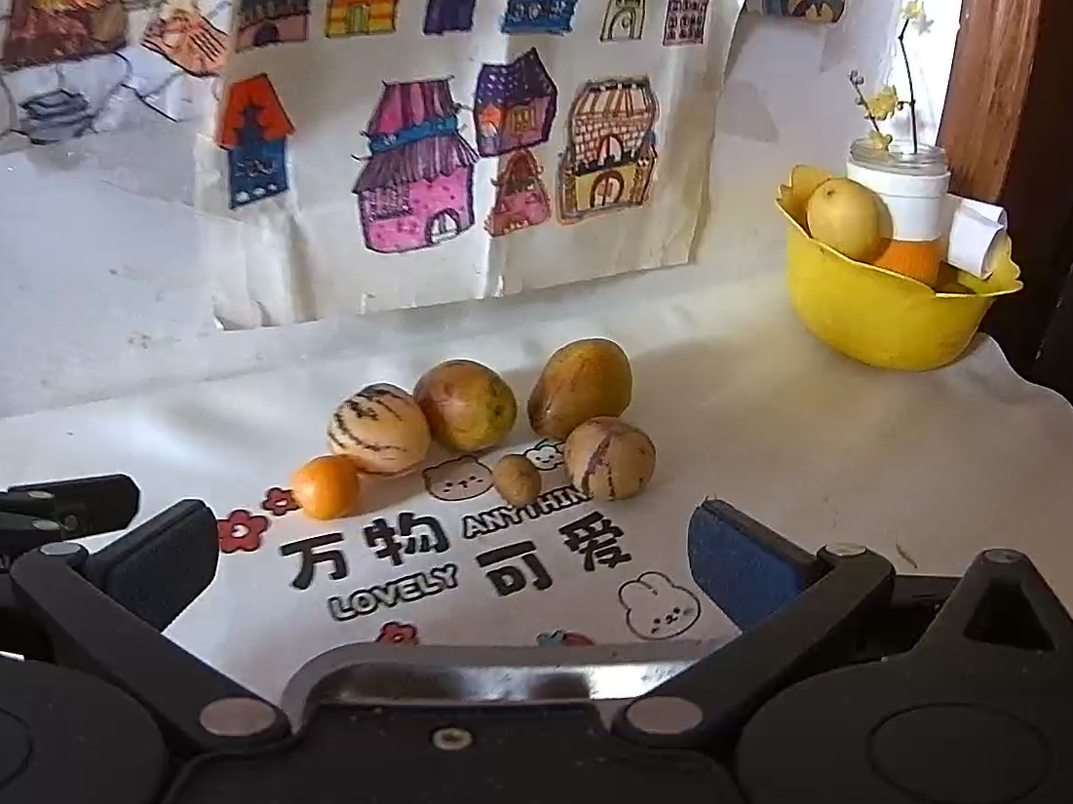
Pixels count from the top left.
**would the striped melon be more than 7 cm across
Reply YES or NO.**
NO

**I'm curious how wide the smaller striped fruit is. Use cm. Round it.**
5

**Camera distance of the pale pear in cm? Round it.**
43

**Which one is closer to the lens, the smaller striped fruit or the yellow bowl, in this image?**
smaller striped fruit

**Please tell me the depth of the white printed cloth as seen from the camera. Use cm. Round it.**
41

